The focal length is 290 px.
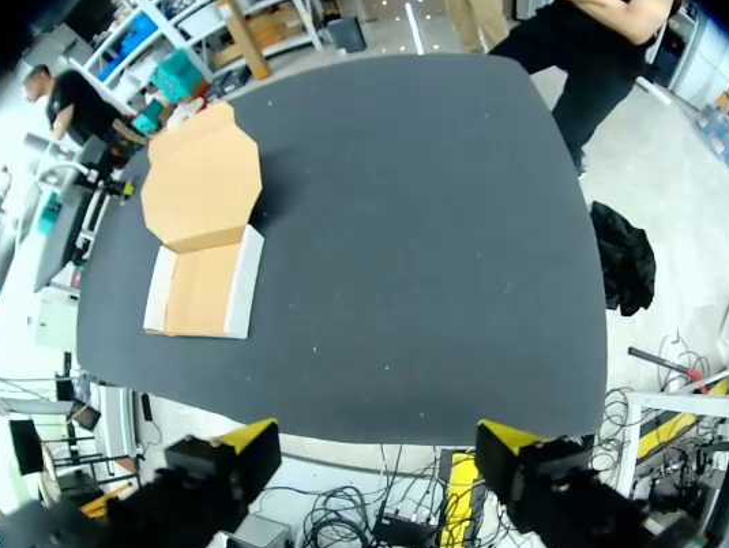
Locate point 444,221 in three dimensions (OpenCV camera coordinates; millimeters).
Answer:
(95, -64, 328)

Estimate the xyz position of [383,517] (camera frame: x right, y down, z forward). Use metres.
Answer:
(0.061, 0.837, 0.726)

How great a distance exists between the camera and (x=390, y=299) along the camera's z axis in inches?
12.31

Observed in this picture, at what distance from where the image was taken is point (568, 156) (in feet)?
1.060

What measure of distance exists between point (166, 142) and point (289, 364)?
0.383 meters

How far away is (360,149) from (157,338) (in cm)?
45.1

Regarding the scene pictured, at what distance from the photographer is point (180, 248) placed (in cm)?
40.6

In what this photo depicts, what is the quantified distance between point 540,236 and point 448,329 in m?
0.162

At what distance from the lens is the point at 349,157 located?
397 mm

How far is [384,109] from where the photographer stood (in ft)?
1.378

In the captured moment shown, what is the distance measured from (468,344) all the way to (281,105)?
0.552m

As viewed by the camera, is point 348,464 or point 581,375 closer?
point 581,375

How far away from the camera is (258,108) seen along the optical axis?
0.520m

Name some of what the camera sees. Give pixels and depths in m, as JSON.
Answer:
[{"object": "cardboard box", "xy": [202, 246], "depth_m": 0.398}]

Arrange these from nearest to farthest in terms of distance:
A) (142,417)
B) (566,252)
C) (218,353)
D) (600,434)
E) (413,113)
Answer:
1. (566,252)
2. (218,353)
3. (413,113)
4. (600,434)
5. (142,417)

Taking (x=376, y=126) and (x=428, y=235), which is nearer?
(x=428, y=235)

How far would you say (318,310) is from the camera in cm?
32.8

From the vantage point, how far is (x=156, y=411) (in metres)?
1.218
